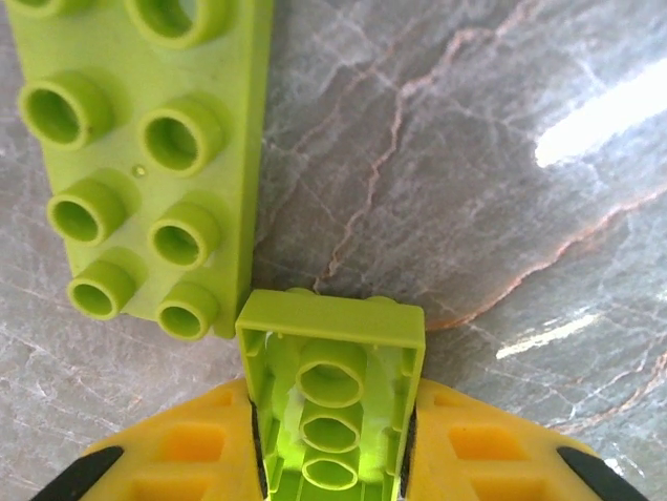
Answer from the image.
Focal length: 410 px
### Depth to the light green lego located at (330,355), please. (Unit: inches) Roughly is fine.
3 inches

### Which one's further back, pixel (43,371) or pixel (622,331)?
pixel (43,371)

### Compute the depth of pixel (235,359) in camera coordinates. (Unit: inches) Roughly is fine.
4 inches

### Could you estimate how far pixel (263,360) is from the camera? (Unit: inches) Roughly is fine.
3 inches

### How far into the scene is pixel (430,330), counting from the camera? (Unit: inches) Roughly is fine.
3 inches

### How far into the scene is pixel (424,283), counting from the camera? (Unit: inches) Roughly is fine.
3 inches

